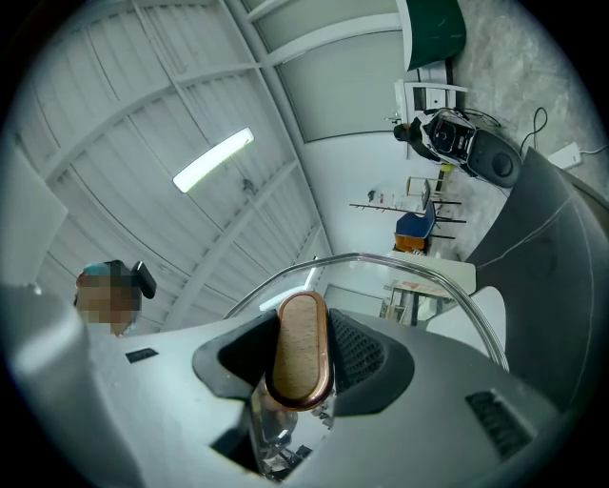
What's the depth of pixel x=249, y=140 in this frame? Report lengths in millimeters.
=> 1598
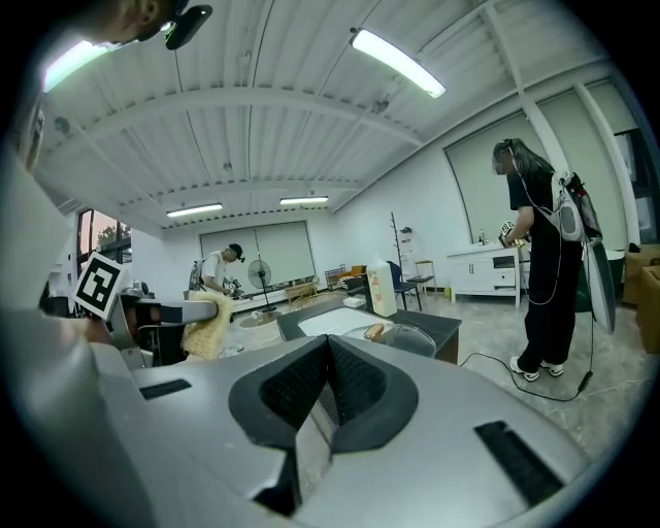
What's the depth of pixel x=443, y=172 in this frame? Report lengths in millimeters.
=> 2213
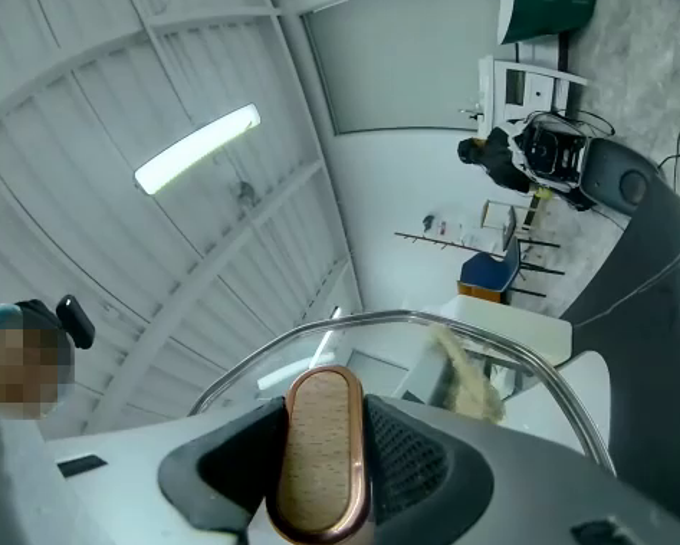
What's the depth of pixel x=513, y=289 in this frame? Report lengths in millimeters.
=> 1708
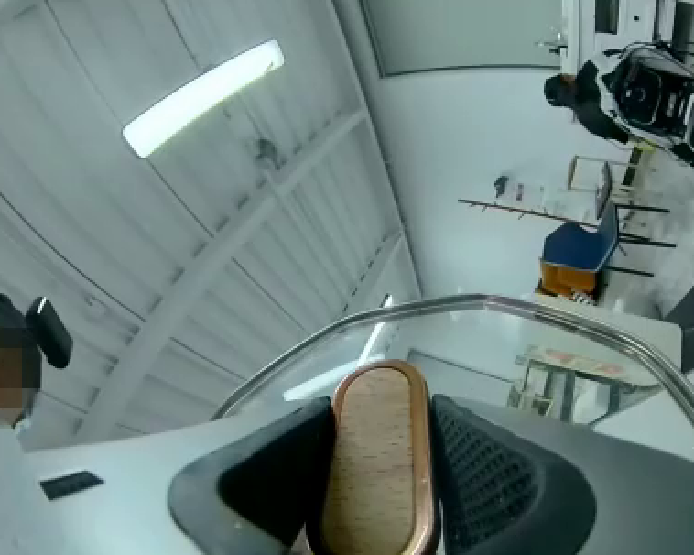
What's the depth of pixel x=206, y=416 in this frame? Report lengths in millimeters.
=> 2169
